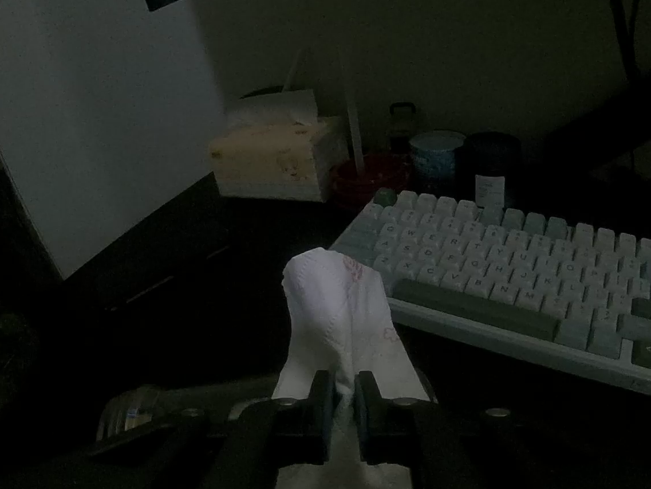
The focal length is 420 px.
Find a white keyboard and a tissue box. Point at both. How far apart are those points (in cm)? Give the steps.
White keyboard: at (588, 301), depth ~ 25.5 cm
Tissue box: at (273, 161), depth ~ 46.7 cm
Difference in the image plane ~ 28.8 cm
Depth difference = 46.7 - 25.5 = 21.2 cm
Total distance = sqrt(difference in the image plane**2 + depth difference**2) = sqrt(28.8**2 + 21.2**2) = 35.8 cm
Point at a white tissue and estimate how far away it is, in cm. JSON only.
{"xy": [343, 330], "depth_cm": 15.7}
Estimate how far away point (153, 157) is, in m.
0.86
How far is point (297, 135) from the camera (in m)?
0.45
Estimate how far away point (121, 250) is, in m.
0.48
